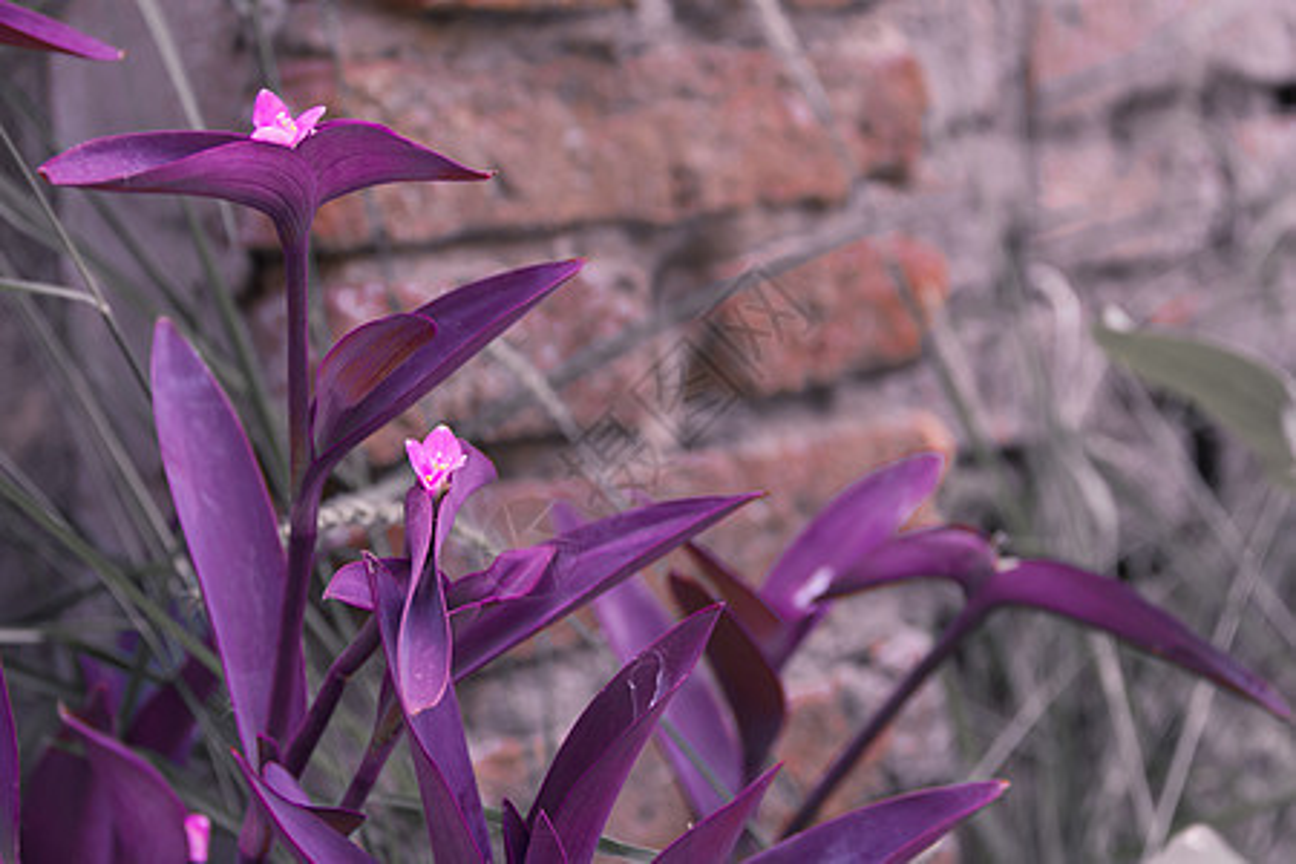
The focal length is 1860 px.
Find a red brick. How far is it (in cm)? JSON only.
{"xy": [614, 131], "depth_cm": 62.3}
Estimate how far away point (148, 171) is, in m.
0.291
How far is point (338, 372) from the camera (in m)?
0.320
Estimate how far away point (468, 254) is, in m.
0.565
